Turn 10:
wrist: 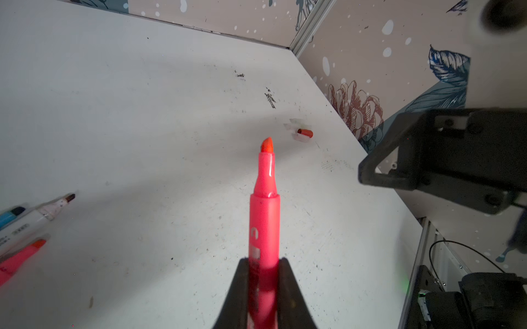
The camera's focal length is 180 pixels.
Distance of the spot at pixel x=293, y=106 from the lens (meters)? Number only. 0.508
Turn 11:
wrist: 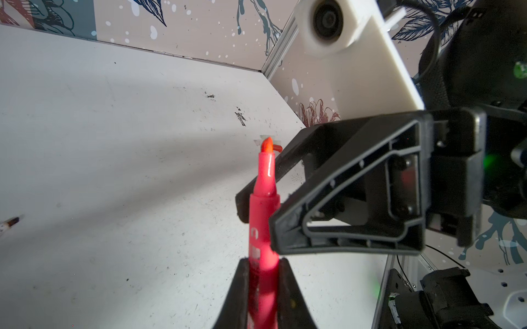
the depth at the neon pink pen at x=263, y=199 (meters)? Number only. 0.083
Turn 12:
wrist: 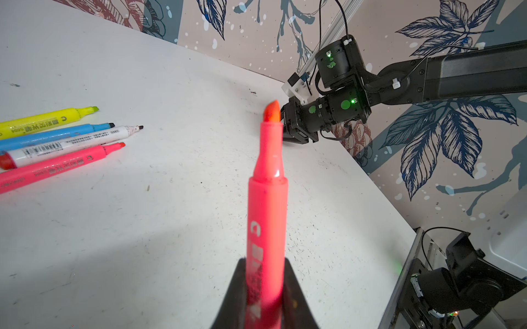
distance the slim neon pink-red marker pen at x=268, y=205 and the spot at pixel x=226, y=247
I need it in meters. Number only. 0.198
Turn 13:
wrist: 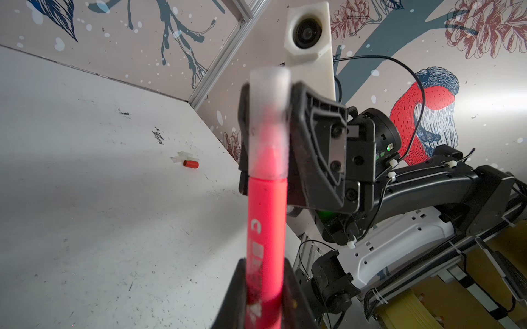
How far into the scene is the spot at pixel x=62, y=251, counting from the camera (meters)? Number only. 0.222
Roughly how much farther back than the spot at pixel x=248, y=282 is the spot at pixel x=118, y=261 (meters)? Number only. 0.187
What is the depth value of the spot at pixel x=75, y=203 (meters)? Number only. 0.264
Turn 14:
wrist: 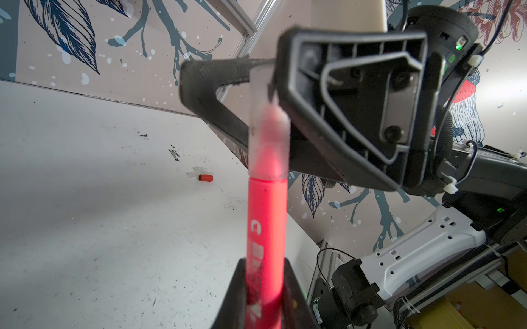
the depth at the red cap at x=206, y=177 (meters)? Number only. 0.515
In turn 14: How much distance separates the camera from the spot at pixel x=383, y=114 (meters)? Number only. 0.081
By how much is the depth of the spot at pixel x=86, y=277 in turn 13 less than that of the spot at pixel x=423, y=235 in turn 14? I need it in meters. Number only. 0.116
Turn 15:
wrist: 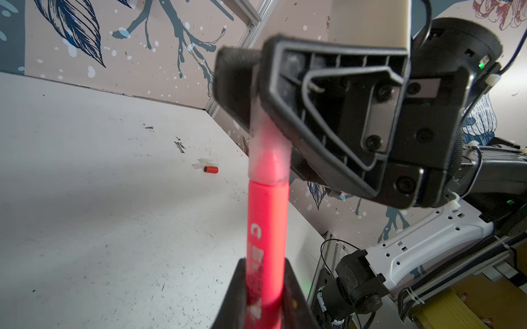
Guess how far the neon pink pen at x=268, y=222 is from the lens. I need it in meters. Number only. 0.064
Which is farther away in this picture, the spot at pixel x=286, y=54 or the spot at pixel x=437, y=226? spot at pixel x=437, y=226
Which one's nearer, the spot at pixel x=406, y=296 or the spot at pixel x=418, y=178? spot at pixel x=418, y=178
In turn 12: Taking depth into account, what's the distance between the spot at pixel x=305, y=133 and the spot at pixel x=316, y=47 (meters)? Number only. 0.622
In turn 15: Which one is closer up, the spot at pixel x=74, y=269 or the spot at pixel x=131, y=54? spot at pixel x=74, y=269
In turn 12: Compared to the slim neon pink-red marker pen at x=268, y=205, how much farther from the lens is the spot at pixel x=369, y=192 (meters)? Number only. 0.512
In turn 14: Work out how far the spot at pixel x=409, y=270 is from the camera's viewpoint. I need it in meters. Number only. 0.331
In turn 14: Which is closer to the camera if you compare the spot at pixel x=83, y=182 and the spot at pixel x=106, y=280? spot at pixel x=106, y=280
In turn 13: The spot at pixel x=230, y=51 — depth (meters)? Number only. 0.784
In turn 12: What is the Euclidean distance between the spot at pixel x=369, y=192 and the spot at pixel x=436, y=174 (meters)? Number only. 0.218
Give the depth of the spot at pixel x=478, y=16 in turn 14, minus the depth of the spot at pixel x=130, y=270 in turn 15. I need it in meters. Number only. 0.221
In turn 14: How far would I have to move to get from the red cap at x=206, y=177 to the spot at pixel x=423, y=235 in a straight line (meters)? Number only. 0.491
